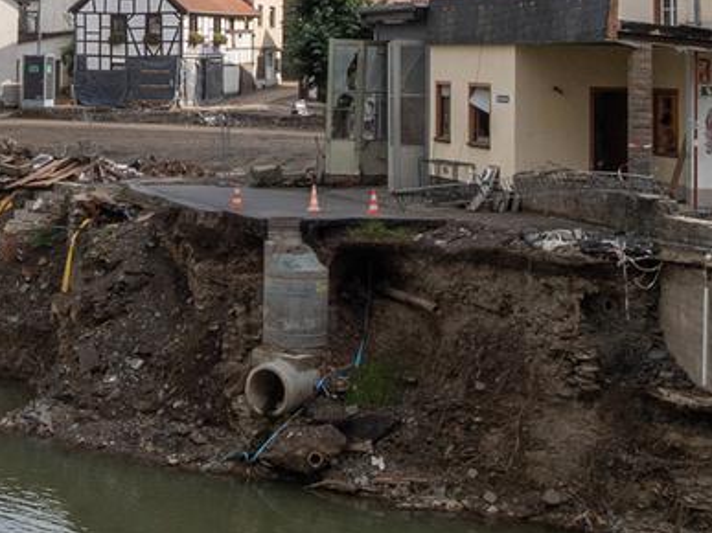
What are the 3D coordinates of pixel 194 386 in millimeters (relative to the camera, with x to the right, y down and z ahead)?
(-2368, 1805, 25312)

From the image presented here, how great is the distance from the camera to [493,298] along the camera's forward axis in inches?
867

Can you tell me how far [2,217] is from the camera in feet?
116

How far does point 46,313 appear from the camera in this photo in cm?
3129

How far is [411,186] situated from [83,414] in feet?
25.7

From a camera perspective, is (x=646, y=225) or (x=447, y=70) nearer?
(x=646, y=225)

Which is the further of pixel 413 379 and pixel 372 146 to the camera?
pixel 372 146

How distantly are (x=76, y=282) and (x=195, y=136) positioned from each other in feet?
62.5

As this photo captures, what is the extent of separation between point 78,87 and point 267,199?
38296mm

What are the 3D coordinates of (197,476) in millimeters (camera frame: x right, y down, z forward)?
(-2128, 2897, 23235)

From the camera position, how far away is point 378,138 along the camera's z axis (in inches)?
1280

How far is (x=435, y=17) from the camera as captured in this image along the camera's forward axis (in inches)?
1174

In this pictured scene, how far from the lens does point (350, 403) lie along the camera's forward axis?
23117 mm

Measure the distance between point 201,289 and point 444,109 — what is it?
6342 millimetres

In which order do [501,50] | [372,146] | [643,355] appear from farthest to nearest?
[372,146] → [501,50] → [643,355]

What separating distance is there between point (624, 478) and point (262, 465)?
5375 millimetres

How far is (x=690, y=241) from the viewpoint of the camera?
64.7ft

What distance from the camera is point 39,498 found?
23.1 m

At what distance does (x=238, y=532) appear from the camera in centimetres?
2108

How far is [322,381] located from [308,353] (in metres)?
0.44

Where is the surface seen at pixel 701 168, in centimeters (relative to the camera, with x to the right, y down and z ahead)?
(522, -150, 2459)

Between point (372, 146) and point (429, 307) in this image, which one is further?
point (372, 146)

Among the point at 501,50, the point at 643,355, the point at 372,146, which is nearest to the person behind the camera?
the point at 643,355
